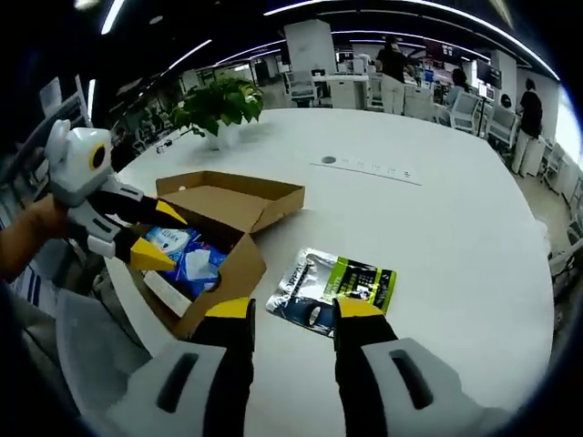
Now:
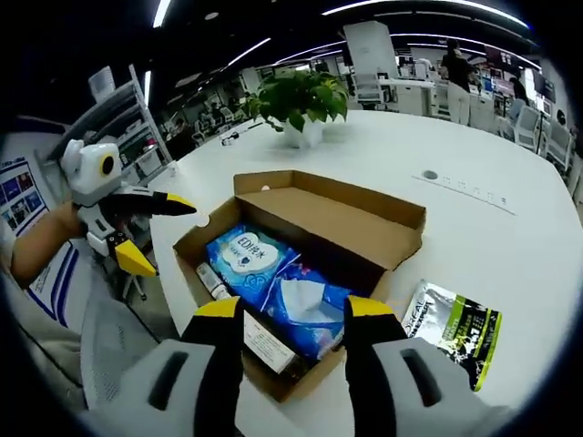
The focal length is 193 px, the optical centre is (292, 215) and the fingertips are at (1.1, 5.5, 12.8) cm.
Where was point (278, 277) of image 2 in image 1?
[185, 252]
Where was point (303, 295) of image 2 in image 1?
[197, 260]
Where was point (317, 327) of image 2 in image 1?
[206, 281]
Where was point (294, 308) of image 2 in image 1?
[192, 270]
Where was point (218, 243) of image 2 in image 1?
[148, 237]
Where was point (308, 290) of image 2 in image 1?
[200, 256]
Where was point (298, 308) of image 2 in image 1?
[194, 269]
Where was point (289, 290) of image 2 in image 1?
[189, 259]
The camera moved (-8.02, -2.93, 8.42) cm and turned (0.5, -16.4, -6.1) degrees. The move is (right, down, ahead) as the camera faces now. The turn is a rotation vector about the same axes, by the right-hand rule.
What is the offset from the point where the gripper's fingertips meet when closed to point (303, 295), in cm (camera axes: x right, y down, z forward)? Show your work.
Same point in image 1: (197, 260)
Lens distortion: too large to triangulate
Depth by eye ≈ 19.2 cm
Right of the camera ≈ 1.2 cm
Down from the camera ≈ 8.5 cm
From the fingertips = (right, down, depth) − fingertips = (1.2, 8.5, 19.2) − (1.1, 5.5, 12.8) = (0.1, 3.0, 6.4) cm
If I closed now, would that point be between the fingertips? no
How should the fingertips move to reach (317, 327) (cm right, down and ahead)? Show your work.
Same point in image 1: (206, 281)
Lens distortion: too large to triangulate
Depth by eye ≈ 16.6 cm
Right of the camera ≈ 2.5 cm
Down from the camera ≈ 11.1 cm
From the fingertips = (right, down, depth) − fingertips = (2.5, 11.1, 16.6) − (1.1, 5.5, 12.8) = (1.4, 5.6, 3.8) cm
If I closed now, would that point be between the fingertips? no
